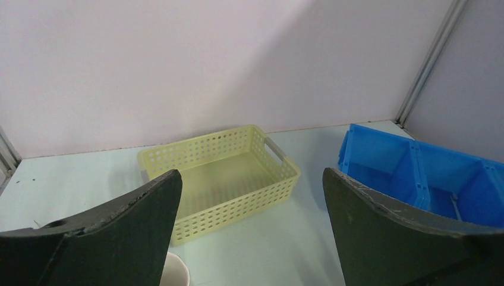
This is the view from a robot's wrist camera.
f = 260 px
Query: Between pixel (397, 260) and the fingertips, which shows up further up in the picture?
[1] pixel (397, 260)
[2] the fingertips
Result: [2]
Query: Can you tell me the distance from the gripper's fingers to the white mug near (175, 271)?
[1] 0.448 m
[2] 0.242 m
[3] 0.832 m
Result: [2]
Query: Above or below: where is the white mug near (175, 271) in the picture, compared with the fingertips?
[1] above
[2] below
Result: [2]
